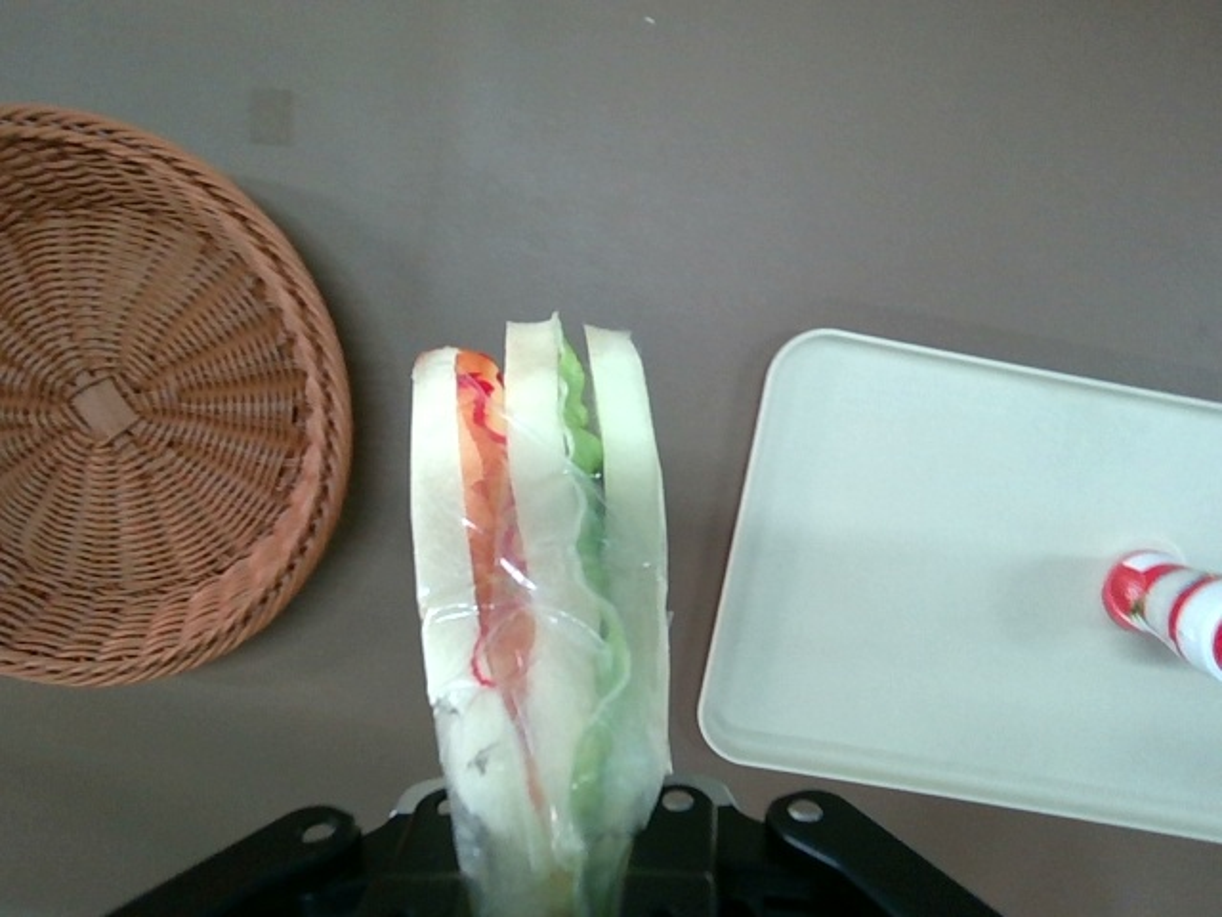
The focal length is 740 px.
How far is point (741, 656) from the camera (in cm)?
45.0
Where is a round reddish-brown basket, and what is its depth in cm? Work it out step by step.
Position in the image: (176, 415)
Edge pixels: (175, 148), (175, 671)
Size in pixels = 671 - 148 = 523 px
True size: about 26.6 cm
Depth = focal length * true size / size in pixels = 740 * 26.6 / 523 = 37.6 cm
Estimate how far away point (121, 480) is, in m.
0.417
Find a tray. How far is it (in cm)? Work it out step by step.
Position in the image: (913, 639)
Edge pixels: (956, 796), (1025, 368)
Size in pixels = sqrt((1025 - 956)^2 + (796 - 368)^2) = 434 px
True size: about 26.8 cm
Depth = focal length * true size / size in pixels = 740 * 26.8 / 434 = 45.7 cm
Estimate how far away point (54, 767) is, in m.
0.460
